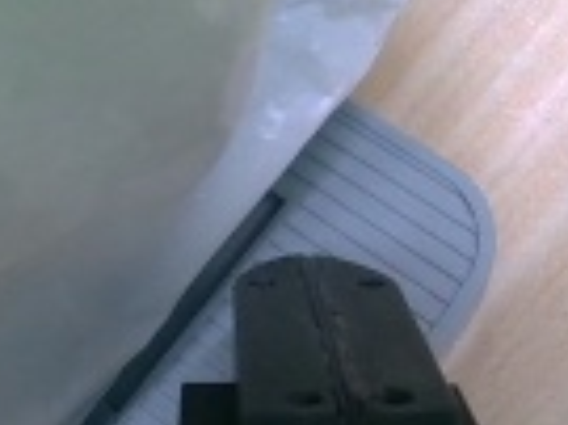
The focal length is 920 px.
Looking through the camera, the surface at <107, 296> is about 10.5 centimeters away.
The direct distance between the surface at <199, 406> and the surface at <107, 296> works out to 2.5 centimeters.
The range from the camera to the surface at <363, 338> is 8.7 centimeters.
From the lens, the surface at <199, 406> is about 8.6 centimeters away.
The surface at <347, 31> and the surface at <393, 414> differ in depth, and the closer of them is the surface at <393, 414>.
